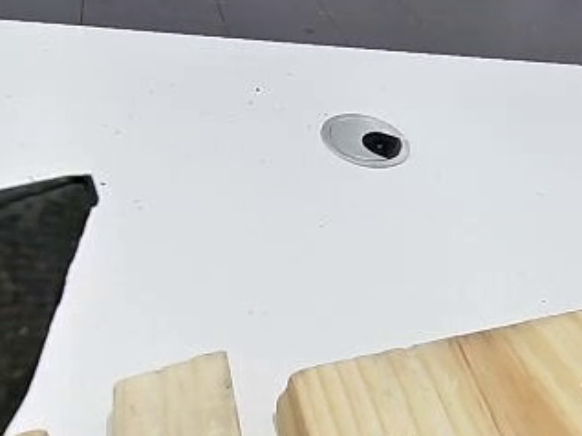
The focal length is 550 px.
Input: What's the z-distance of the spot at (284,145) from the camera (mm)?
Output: About 346 millimeters.
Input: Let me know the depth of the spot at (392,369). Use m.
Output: About 0.197 meters.
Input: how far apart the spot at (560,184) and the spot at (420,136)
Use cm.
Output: About 10.5 centimeters.
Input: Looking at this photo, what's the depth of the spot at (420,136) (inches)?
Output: About 15.0 inches.
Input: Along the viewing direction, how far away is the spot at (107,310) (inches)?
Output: About 9.5 inches.
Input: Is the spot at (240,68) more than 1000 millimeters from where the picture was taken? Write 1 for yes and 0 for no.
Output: 0
